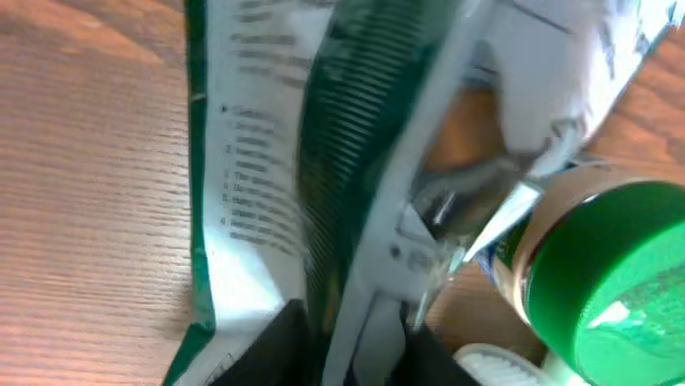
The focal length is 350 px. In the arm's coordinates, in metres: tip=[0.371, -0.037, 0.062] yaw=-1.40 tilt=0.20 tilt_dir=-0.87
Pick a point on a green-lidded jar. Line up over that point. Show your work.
Green-lidded jar: pixel (585, 267)
Spot straight below the gripper: (316, 210)
Error right in the picture ≈ 0.068 m
Error up in the picture ≈ 0.013 m (measured in the arm's xy plane; from this camera angle, the point appears below the landing spot)
Picture right, in the arm's axes = (cos(yaw), sin(yaw)) = (cos(-1.40), sin(-1.40)) = (0.170, -0.985)
Picture up, in the arm's axes = (-sin(yaw), cos(yaw)) = (0.985, 0.170)
Move = error right × picture right + error up × picture up = 0.068 × (0.170, -0.985) + 0.013 × (0.985, 0.170) = (0.024, -0.065) m
New position = tip + move = (0.371, -0.037) + (0.024, -0.065) = (0.395, -0.102) m
Length of the move = √(0.024² + (-0.065)²) = 0.069 m
Lined up before moving (within 0.02 m)? 0.069 ≥ 0.02, so no
